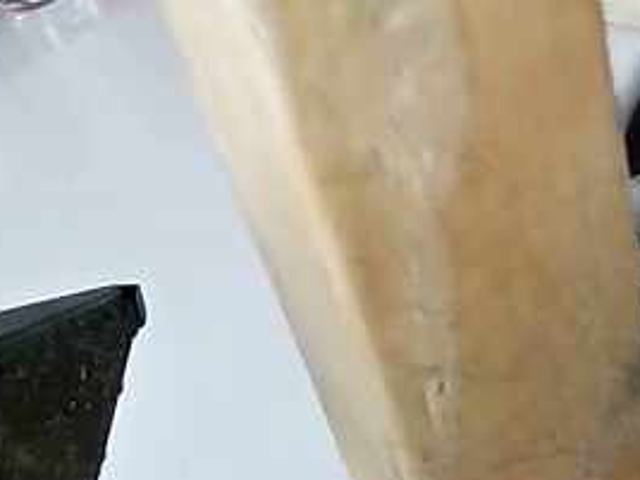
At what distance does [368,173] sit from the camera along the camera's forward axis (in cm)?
7.0

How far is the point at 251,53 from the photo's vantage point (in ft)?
0.215

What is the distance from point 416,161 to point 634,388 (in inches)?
1.74

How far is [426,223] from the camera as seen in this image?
2.89 inches

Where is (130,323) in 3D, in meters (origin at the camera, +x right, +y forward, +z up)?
(-0.024, 0.093, -0.011)

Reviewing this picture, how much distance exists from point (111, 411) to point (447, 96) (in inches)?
2.18

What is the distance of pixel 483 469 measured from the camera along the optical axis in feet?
0.275

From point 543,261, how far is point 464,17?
0.093 feet

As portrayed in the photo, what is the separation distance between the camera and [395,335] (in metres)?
0.076

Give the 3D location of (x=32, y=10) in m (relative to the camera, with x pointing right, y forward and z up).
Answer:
(-0.275, 0.721, 0.220)

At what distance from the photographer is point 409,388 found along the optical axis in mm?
78

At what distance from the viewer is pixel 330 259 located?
0.072 meters

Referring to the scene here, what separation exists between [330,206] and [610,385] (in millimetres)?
45

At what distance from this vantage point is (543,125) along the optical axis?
75 mm

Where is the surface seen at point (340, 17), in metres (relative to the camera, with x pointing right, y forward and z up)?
(0.002, 0.065, 0.020)

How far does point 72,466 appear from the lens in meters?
0.081

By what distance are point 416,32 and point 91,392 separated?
55 mm
